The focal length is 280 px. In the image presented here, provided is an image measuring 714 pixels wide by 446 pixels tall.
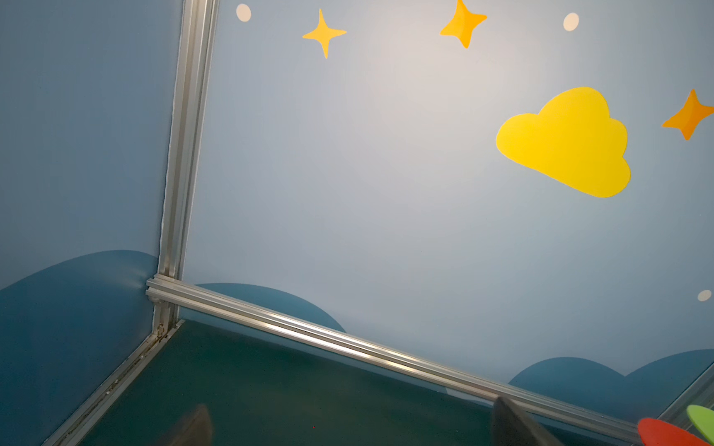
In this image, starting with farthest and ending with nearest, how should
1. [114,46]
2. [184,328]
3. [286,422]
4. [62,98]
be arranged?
[184,328]
[286,422]
[114,46]
[62,98]

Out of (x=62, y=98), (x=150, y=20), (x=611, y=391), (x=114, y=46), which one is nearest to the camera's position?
(x=62, y=98)

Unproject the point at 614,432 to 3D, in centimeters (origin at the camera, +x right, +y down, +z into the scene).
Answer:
(60.8, 46.1, 62.9)

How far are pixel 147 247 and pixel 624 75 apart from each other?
782mm

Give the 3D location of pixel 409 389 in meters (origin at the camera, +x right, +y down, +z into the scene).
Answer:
(0.114, 0.343, 0.582)

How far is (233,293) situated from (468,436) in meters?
0.541

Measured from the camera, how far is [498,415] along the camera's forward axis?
0.082m

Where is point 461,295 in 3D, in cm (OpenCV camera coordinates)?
(20.9, 13.9, 55.8)

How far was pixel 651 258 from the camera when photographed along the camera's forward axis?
0.549 meters

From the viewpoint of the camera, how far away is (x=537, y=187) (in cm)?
50.4

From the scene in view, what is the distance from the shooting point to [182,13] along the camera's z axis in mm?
407

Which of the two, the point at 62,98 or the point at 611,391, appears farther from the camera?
the point at 611,391

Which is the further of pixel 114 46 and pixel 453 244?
pixel 453 244

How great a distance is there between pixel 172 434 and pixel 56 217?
352mm

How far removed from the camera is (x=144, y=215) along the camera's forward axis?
1.382 feet

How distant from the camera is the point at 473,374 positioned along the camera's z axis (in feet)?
1.968

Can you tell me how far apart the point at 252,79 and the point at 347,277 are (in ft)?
1.134

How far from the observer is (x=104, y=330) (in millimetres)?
377

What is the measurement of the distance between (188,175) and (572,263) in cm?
71.7

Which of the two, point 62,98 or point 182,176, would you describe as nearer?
point 62,98

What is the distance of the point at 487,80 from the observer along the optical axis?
456 mm

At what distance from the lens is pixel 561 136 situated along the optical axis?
0.482 metres

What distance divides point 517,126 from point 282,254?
17.63 inches
